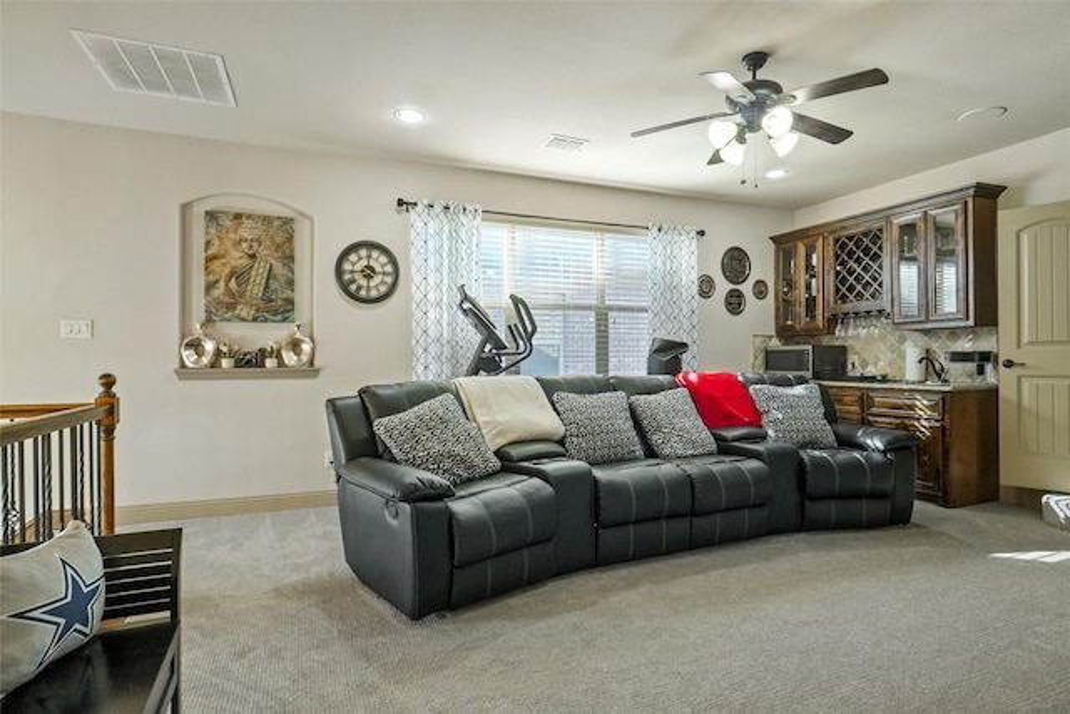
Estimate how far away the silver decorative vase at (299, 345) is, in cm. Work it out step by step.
Edges: (297, 324), (297, 367)
Real size ≈ 31.3 cm
Size in pixels = 367 − 324 = 43 px
Focal length ≈ 580 px
Depth = focal length × real size / size in pixels = 580 × 31.3 / 43 = 422.2 cm
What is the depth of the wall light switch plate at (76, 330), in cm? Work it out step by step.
Edges: (59, 329), (93, 329)
Real size ≈ 21.5 cm
Size in pixels = 93 − 59 = 34 px
Depth = focal length × real size / size in pixels = 580 × 21.5 / 34 = 366.8 cm
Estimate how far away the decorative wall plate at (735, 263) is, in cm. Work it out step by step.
Edges: (735, 246), (735, 285)
Real size ≈ 38.8 cm
Size in pixels = 285 − 246 = 39 px
Depth = focal length × real size / size in pixels = 580 × 38.8 / 39 = 577.0 cm
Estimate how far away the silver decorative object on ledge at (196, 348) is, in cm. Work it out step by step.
Edges: (198, 322), (198, 369)
Real size ≈ 31.2 cm
Size in pixels = 369 − 322 = 47 px
Depth = focal length × real size / size in pixels = 580 × 31.2 / 47 = 385.0 cm
